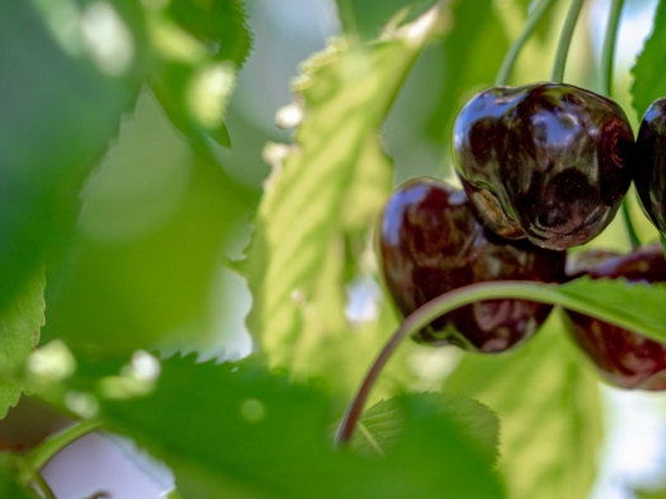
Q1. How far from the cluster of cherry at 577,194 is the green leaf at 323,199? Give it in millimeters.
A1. 75 millimeters.

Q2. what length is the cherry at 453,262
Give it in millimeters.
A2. 28 millimeters.

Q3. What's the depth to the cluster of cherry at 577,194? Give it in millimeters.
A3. 208 millimeters.

